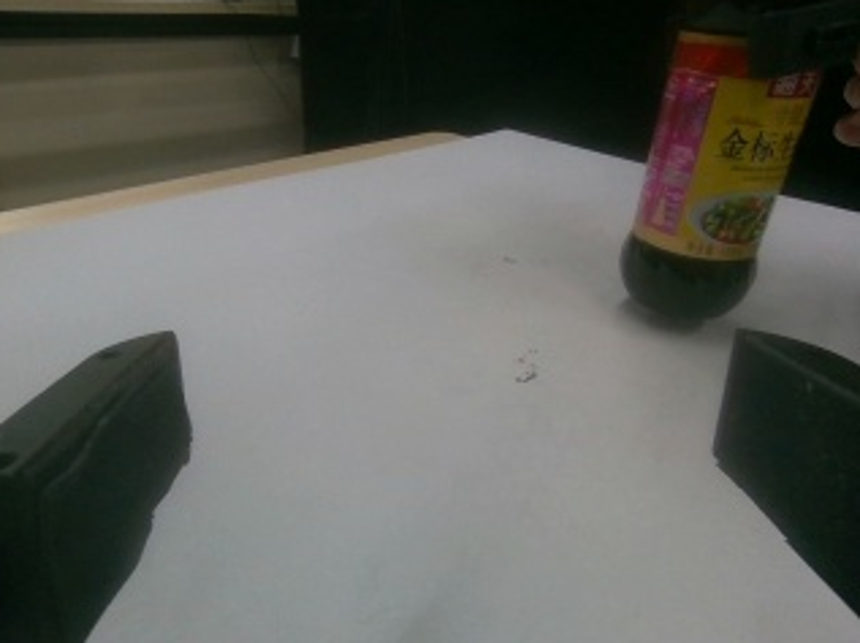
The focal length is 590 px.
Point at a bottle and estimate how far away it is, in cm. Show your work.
Location: (731, 118)
Endpoints: (649, 158), (775, 200)
Apparent span = sqrt((775 - 649)**2 + (200 - 158)**2) = 133 px
Physical span ~ 5.9 cm
Distance from the camera = focal length * physical span / apparent span = 590 * 5.9 / 133 = 26.2 cm
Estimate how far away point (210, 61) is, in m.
1.591
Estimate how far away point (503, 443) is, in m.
0.233
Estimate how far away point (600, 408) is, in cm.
25.7
